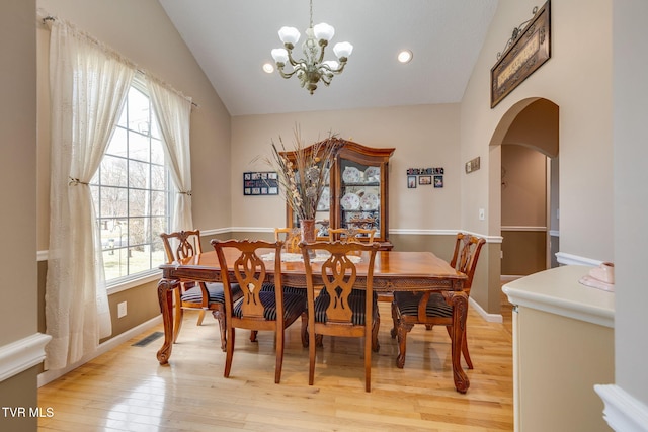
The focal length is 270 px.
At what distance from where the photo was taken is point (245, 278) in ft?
6.02

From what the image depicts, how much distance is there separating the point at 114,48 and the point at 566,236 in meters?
3.63

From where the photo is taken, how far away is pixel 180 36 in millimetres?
3080

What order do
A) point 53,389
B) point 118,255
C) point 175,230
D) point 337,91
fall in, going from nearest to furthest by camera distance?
point 53,389 → point 118,255 → point 175,230 → point 337,91

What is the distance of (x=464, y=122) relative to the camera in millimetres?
3580

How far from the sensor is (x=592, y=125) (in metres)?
1.47

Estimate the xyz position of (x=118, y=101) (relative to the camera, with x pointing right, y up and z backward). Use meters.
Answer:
(-1.65, 0.92, -2.18)

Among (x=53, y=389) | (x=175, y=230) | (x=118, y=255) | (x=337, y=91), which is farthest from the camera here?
(x=337, y=91)

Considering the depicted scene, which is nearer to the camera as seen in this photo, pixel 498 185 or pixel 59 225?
pixel 59 225

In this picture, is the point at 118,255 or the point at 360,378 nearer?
the point at 360,378

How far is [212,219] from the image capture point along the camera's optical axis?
3689mm

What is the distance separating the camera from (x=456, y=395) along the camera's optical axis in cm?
168

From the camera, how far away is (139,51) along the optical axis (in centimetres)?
252

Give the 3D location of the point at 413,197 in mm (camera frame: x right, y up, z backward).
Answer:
(1259, 256, -3805)

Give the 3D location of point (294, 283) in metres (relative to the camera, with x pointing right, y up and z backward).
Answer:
(-0.20, -0.45, -1.80)

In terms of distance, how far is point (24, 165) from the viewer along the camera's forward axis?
2.20 ft

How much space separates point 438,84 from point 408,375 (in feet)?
11.0

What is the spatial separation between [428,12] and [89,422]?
13.8ft

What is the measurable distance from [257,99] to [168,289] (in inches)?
114

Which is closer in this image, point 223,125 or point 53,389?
point 53,389

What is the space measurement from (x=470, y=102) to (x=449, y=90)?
1.16 feet

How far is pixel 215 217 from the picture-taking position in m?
3.76

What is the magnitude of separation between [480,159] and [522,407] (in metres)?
2.67
